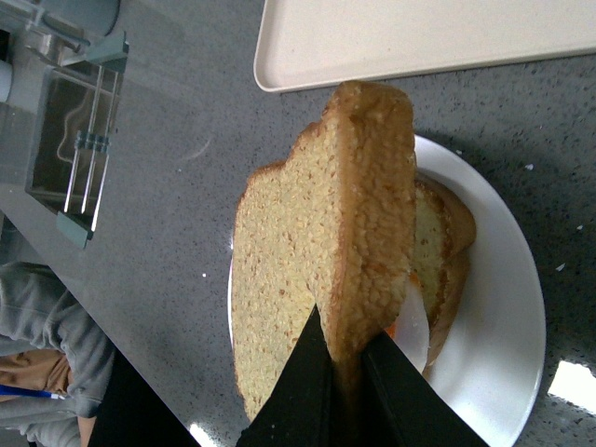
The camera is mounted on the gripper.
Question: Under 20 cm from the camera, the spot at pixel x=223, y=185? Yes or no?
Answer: No.

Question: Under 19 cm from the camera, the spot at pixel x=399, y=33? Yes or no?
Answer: No.

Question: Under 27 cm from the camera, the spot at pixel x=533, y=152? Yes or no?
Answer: Yes.

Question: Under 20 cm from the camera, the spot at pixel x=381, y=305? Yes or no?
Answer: Yes.

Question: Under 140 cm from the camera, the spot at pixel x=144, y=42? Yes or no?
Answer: Yes.

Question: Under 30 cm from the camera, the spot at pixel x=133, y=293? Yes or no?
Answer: No.

